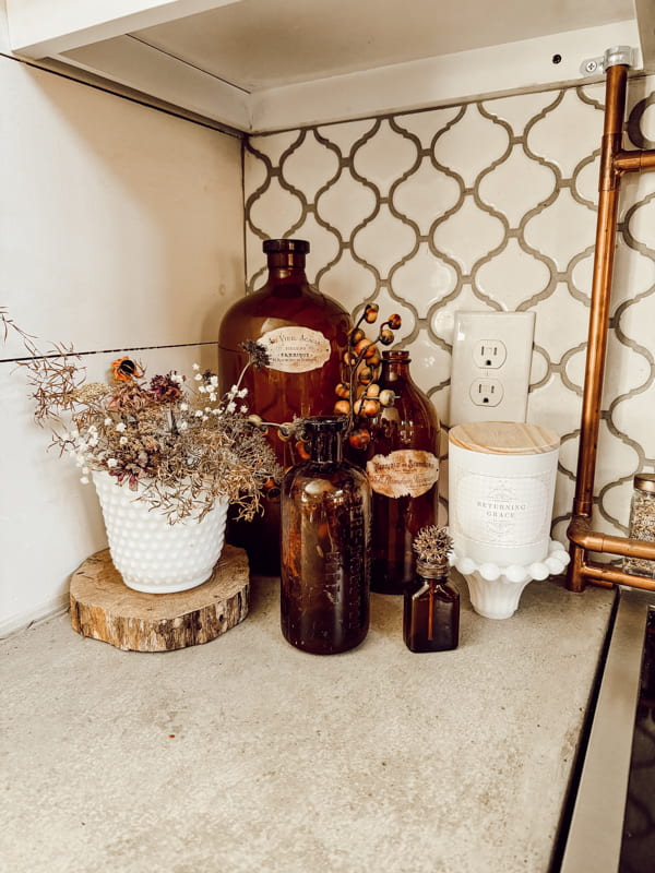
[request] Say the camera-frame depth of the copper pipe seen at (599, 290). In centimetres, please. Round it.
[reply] 79
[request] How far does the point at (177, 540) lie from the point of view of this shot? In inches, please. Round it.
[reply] 29
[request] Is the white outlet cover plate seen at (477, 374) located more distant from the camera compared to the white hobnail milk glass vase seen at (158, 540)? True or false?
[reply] true
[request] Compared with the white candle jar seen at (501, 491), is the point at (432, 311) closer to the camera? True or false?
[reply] false
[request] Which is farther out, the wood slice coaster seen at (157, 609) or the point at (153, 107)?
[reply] point at (153, 107)
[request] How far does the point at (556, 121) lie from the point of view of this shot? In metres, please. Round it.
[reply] 0.83
